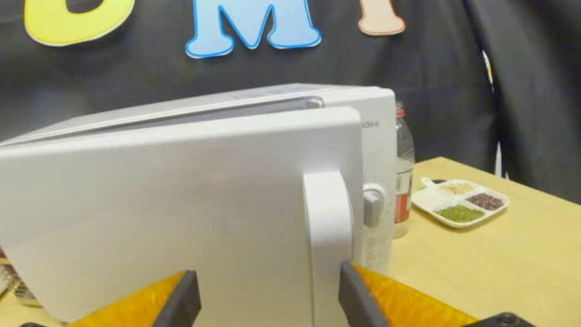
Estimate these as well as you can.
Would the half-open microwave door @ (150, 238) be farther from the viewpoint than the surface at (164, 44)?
No.
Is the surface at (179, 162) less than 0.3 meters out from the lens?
Yes.
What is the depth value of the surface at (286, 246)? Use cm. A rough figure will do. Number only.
18
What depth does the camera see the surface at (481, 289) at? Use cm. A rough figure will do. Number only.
31
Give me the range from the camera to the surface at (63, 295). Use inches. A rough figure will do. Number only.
8
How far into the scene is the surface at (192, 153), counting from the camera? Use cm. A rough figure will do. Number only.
16
